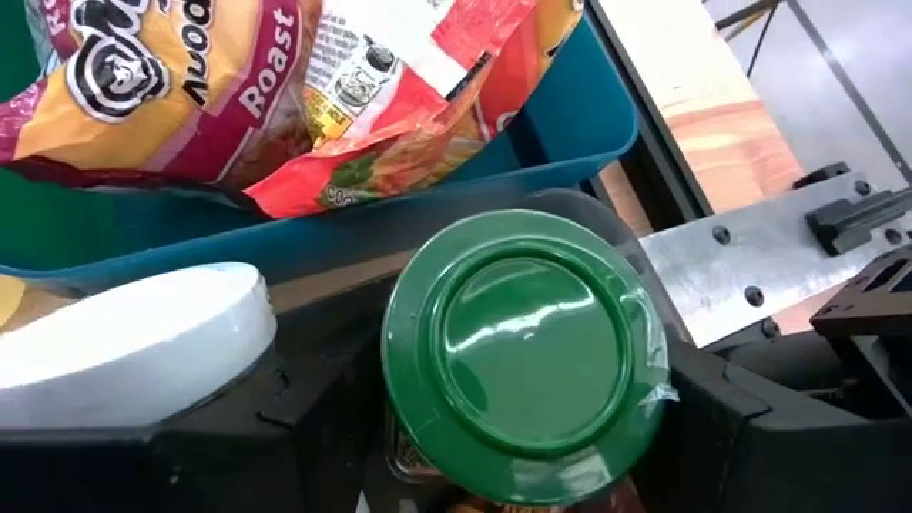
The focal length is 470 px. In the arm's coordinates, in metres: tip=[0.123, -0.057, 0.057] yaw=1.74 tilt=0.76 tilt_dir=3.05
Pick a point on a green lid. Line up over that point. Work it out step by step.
Green lid: pixel (520, 349)
Spot straight below the gripper: (498, 333)
Offset right in the image ≈ -0.009 m (measured in the arm's xy plane; from this camera angle, the point appears right of the landing spot)
Offset up in the image ≈ -0.010 m
Image right, in the arm's axes = (cos(yaw), sin(yaw)) = (cos(1.74), sin(1.74)) = (-0.168, 0.986)
Image up, in the arm's axes = (-sin(yaw), cos(yaw)) = (-0.986, -0.168)
Move = offset right × image right + offset up × image up = -0.009 × (-0.168, 0.986) + (-0.010) × (-0.986, -0.168) = (0.011, -0.007) m
Goal = tip + move = (0.123, -0.057) + (0.011, -0.007) = (0.134, -0.064) m
Distance to move = √(0.011² + (-0.007)²) = 0.013 m
Lined up before the move (within 0.02 m)? 0.013 < 0.02, so yes
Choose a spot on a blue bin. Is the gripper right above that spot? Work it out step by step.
Blue bin: pixel (426, 200)
Spot straight below the gripper: (498, 333)
Offset right in the image ≈ -0.016 m
Offset up in the image ≈ 0.039 m
Image right, in the arm's axes = (cos(yaw), sin(yaw)) = (cos(1.74), sin(1.74)) = (-0.168, 0.986)
Image up, in the arm's axes = (-sin(yaw), cos(yaw)) = (-0.986, -0.168)
Move = offset right × image right + offset up × image up = -0.016 × (-0.168, 0.986) + 0.039 × (-0.986, -0.168) = (-0.036, -0.022) m
Goal = tip + move = (0.123, -0.057) + (-0.036, -0.022) = (0.087, -0.079) m
Distance to move = √((-0.036)² + (-0.022)²) = 0.042 m
Lined up (within 0.02 m)? 0.042 ≥ 0.02, so no
